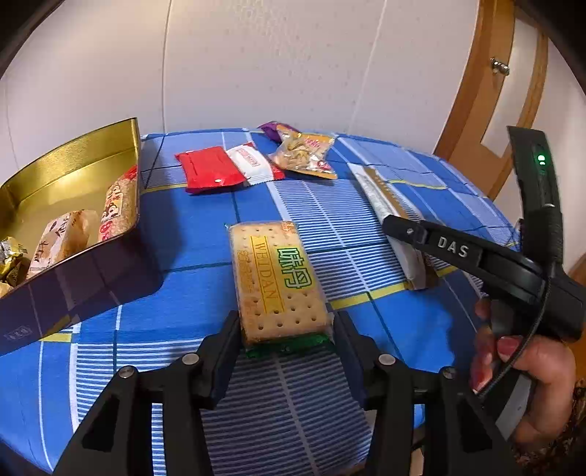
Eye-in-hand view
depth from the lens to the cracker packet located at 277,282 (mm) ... 125
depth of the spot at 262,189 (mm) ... 223
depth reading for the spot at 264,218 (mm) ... 192
